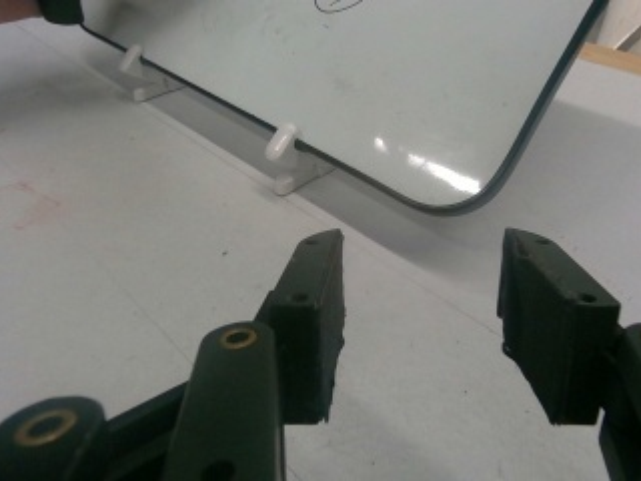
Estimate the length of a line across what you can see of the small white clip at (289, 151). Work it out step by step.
True size ≈ 3.6 cm
Edge pixels: (277, 128), (306, 183)
Size in pixels = √((306 - 277)² + (183 - 128)²) = 62 px
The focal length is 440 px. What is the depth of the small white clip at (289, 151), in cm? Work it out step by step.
Depth = focal length · true size / size in pixels = 440 · 3.6 / 62 = 25.5 cm
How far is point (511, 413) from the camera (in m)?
0.161
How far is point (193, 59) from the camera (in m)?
0.285
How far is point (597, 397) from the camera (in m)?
0.075
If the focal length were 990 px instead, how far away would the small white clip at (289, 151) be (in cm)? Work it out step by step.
Depth = focal length · true size / size in pixels = 990 · 3.6 / 62 = 57.5 cm
